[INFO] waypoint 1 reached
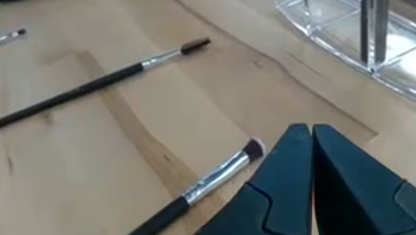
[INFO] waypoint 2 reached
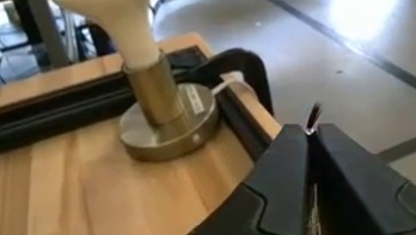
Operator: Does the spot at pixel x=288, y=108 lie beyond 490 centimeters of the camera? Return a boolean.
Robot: false
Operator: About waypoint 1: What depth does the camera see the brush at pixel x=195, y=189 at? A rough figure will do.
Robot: approx. 24 centimeters
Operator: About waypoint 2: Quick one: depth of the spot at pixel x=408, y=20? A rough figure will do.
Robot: approx. 253 centimeters
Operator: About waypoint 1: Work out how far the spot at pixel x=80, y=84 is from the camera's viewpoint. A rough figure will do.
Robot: approx. 34 centimeters
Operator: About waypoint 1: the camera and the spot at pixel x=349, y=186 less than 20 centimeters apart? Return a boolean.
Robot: true
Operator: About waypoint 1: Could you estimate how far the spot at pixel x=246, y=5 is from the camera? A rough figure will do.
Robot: approx. 39 centimeters
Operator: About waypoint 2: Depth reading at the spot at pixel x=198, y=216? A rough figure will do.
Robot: approx. 36 centimeters
